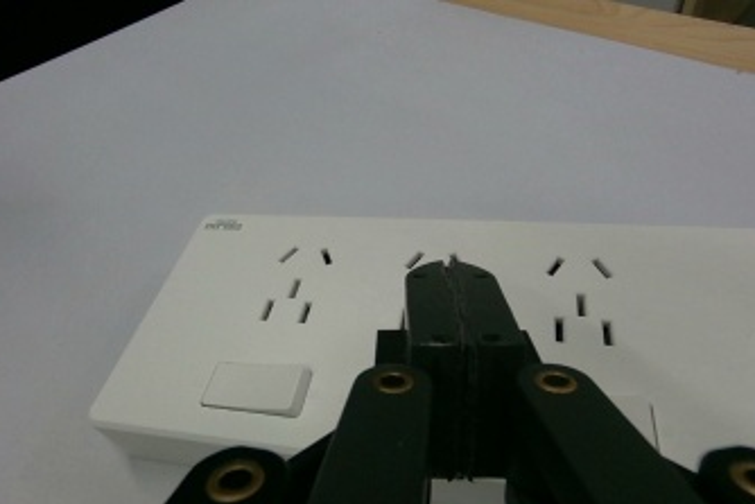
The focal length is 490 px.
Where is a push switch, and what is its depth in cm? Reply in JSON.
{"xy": [258, 389], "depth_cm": 13.5}
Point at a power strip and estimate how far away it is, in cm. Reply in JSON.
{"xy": [708, 319], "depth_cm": 13.2}
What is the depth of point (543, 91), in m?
0.258
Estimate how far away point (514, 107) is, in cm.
25.2
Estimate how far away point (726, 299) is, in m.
0.135
